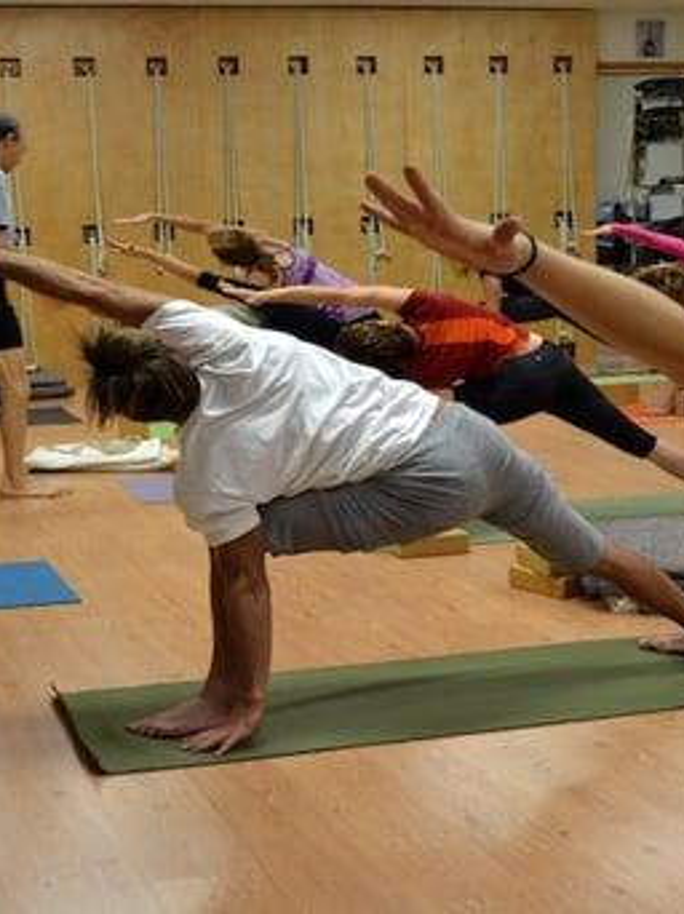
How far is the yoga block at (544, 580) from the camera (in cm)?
470.3
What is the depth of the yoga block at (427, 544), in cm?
523.0
